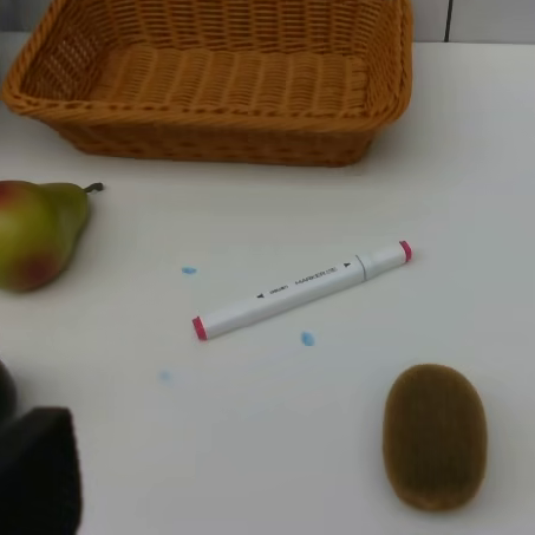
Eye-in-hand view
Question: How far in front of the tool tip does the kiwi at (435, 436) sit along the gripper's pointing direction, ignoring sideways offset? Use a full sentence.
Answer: The fingertips would draw level with the kiwi at (435, 436) after a forward move of 19.7 centimeters.

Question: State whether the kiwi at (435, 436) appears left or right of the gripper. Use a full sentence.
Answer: To center on the kiwi at (435, 436), the arm must translate right.

